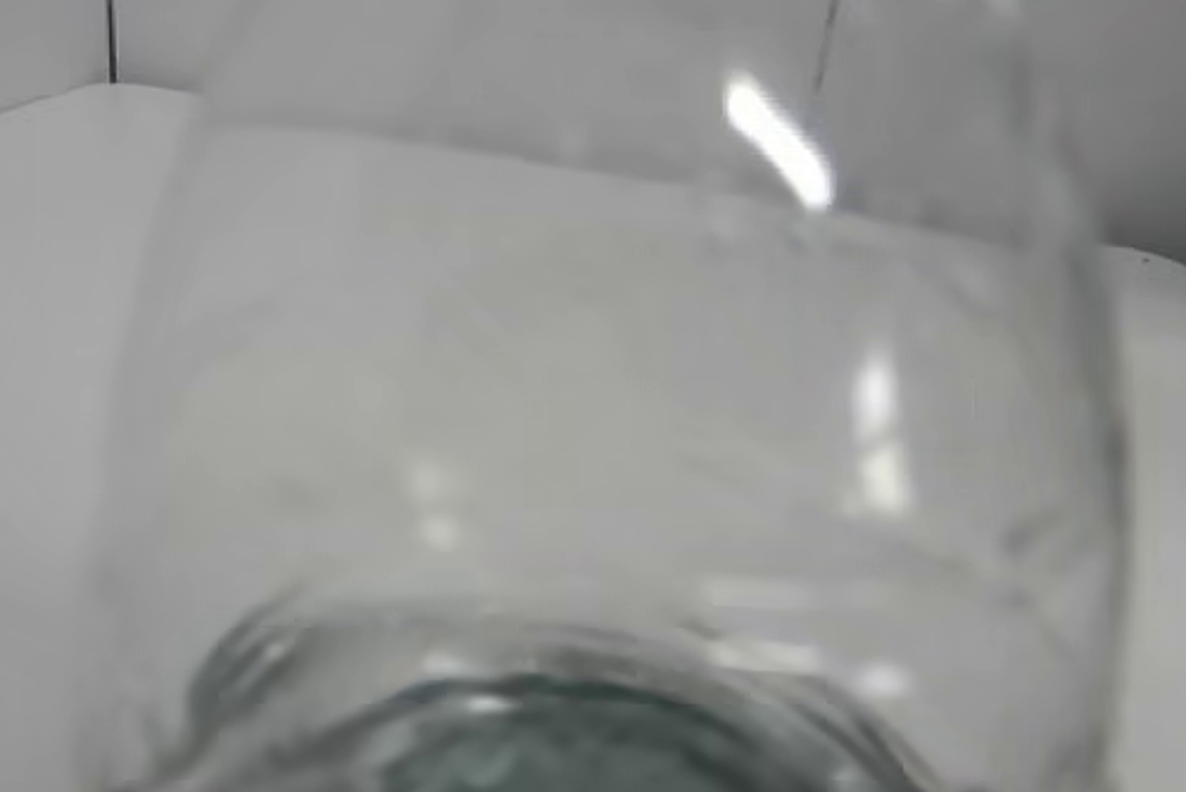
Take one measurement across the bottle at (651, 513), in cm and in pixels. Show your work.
Actual span ~ 27.8 cm
Edges: (105, 513), (1123, 513)
Apparent span = 1123 - 105 = 1018 px
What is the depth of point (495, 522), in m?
0.301
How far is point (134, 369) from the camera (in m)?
0.354
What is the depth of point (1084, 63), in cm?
60.3
